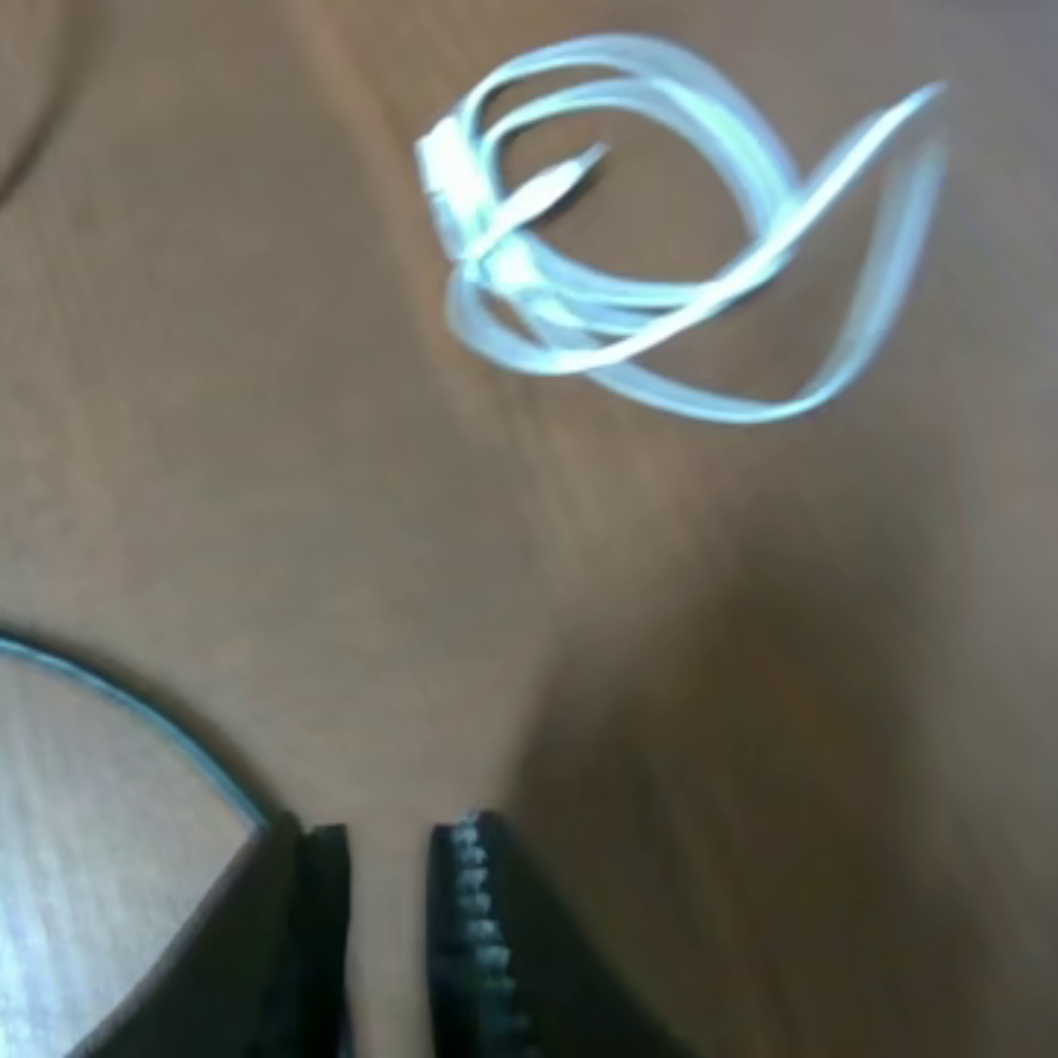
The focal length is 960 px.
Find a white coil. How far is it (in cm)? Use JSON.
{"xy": [601, 318], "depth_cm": 25.1}
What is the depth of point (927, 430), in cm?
25.4
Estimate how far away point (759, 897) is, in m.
0.209
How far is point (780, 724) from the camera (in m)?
0.222
